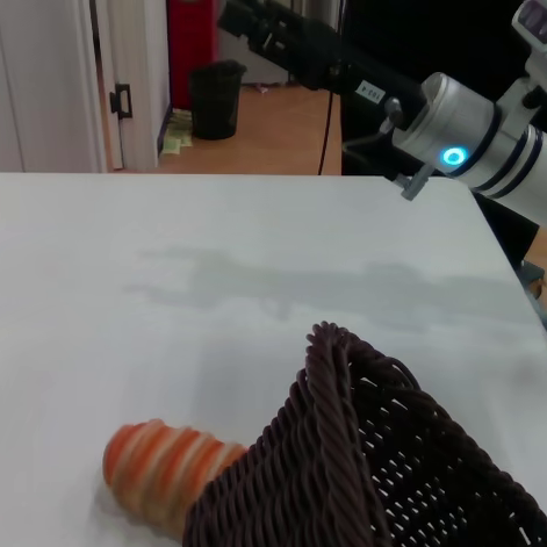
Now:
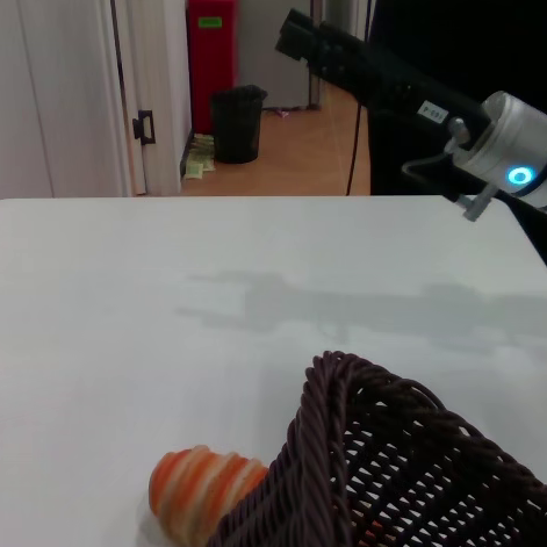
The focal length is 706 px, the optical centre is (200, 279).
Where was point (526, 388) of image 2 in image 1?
[474, 366]
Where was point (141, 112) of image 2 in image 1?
[118, 85]
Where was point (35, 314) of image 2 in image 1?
[0, 289]
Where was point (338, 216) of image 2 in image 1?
[304, 196]
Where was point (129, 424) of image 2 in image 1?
[89, 398]
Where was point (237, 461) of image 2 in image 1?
[189, 434]
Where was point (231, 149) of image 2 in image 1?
[208, 125]
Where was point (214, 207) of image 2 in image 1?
[182, 185]
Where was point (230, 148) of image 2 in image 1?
[207, 124]
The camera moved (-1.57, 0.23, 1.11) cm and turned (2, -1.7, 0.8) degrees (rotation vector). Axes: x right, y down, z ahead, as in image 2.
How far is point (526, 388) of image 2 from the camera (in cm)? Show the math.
In image 1: (474, 366)
Lens distortion: small
Corrected for the turn = (474, 366) rotated by (-2, 1.7, -0.8) degrees = (501, 388)
Parallax in x = 501 − 526 = -25 px
Pixels from centre = 501 − 200 = 301 px
Depth = (focal length × move right − pixels from centre × move ahead) ÷ parallax = (706 × (-1.57) − 301 × 1.11) ÷ (-25) = (-1108.42 − 334.11) ÷ (-25) = -1442.53 ÷ (-25) = 57.7 cm
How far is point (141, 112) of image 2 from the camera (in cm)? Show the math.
In image 1: (118, 85)
Lens distortion: small
Corrected for the turn = (118, 85) rotated by (-2, 1.7, -0.8) degrees = (137, 113)
Parallax in x = 137 − 141 = -4 px, too small to triangulate
Estimated depth ≈ 248.7 cm
